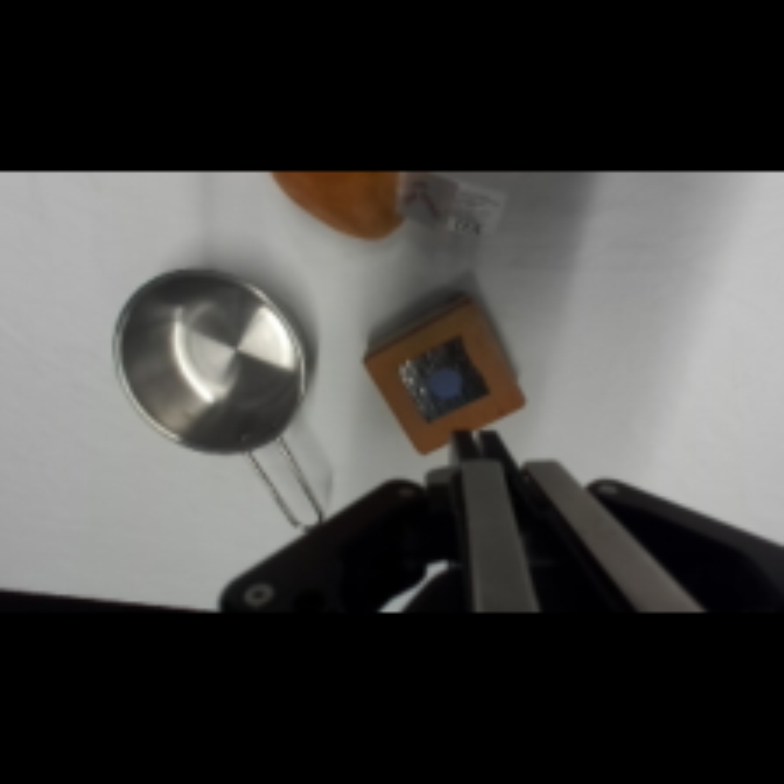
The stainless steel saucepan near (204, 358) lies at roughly 13.6in from the camera.
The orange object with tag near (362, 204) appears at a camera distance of 9.5in.
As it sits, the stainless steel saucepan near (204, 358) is 1.8in tall.
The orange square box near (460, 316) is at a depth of 11.5in.
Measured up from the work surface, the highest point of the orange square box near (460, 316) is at 1.6in.
